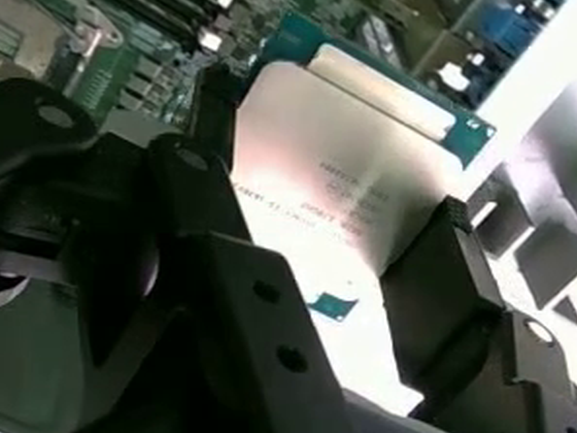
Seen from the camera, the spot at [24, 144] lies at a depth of ten centimetres.
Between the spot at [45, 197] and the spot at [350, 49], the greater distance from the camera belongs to the spot at [350, 49].
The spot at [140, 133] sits twelve centimetres from the camera.
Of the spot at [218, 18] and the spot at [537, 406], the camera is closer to the spot at [537, 406].
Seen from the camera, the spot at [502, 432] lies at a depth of ten centimetres.
